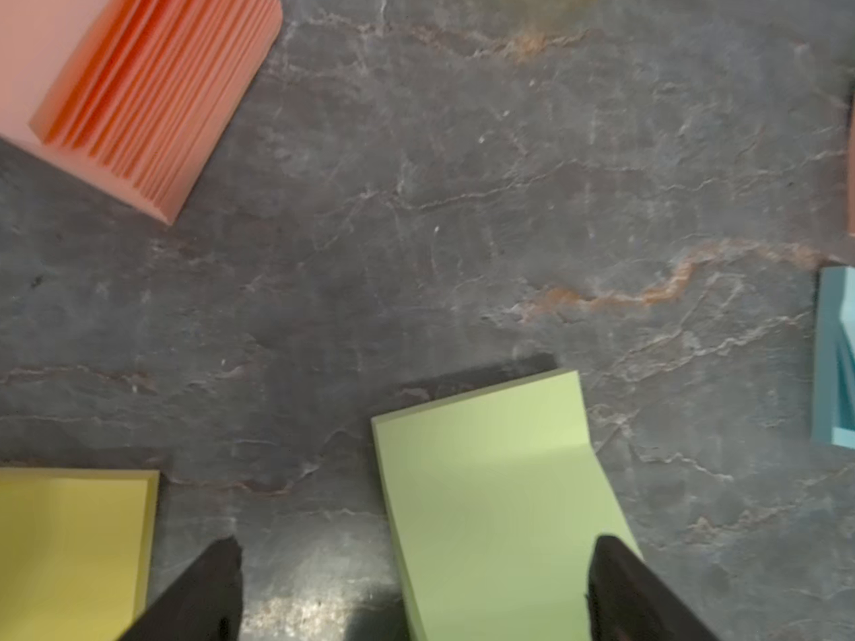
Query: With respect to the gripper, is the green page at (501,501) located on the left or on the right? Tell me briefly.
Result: Hmm, right.
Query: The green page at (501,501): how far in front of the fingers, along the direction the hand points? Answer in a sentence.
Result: The green page at (501,501) is 4cm ahead.
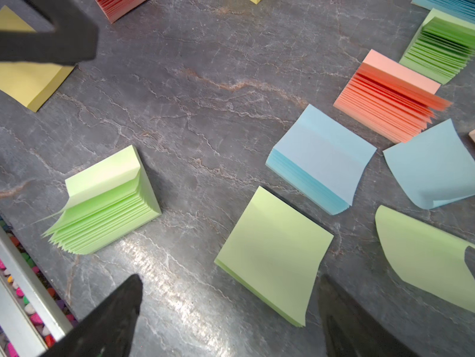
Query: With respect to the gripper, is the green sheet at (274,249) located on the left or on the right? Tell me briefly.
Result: Hmm, right.
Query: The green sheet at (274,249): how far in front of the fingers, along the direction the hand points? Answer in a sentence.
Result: The green sheet at (274,249) is 7cm ahead.
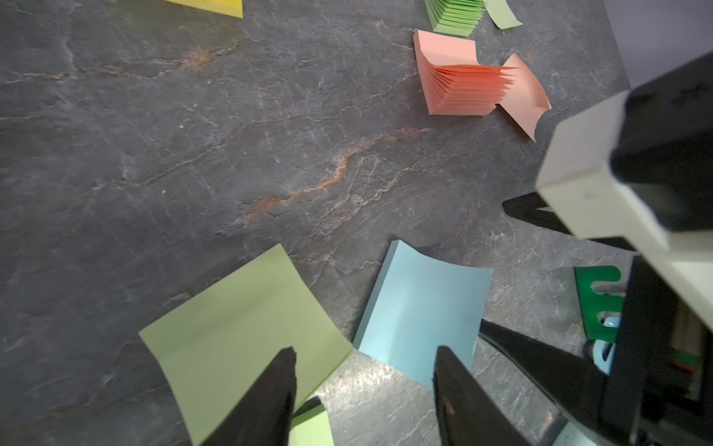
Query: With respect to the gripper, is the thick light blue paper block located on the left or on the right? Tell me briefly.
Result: Hmm, right.
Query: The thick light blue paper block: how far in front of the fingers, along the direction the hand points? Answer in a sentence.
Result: The thick light blue paper block is 7cm ahead.
